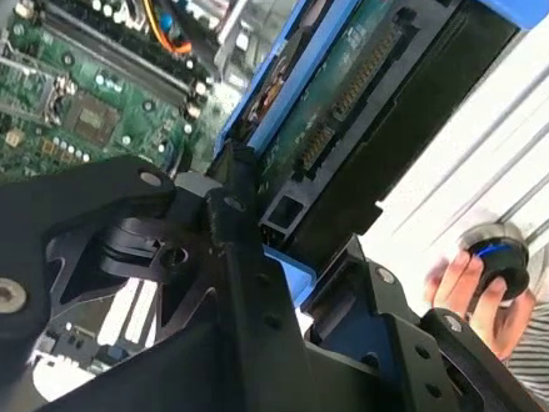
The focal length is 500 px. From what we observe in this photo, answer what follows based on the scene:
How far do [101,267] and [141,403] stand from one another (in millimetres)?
43

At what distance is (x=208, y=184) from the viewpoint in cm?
12.5

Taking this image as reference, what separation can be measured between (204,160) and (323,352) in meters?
0.376

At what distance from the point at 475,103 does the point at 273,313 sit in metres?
0.416

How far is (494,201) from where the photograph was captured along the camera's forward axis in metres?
0.494

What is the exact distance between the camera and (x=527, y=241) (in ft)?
1.688

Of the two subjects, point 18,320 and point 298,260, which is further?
point 298,260

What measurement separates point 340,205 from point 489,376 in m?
0.050

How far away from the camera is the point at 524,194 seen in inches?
19.24

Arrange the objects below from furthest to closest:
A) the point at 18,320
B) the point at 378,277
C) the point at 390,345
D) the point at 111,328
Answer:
the point at 111,328, the point at 378,277, the point at 390,345, the point at 18,320

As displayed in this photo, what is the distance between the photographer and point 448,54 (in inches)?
4.25

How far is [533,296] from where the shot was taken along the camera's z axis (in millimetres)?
489

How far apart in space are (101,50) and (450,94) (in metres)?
0.344

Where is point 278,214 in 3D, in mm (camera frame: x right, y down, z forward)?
(1, 2, 125)

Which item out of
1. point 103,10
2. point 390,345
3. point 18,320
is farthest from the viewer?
point 103,10

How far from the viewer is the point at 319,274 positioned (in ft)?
0.430

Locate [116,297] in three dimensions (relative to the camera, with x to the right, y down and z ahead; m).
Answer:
(-0.151, 0.088, 0.465)

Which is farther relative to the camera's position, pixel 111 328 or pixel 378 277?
pixel 111 328

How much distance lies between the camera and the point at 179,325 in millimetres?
102

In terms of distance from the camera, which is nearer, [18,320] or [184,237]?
[18,320]

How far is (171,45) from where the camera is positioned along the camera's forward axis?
366mm

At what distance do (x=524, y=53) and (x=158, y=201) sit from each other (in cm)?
41.1

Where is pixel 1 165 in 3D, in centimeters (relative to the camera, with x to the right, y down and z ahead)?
(-25.8, -3.9, 45.6)
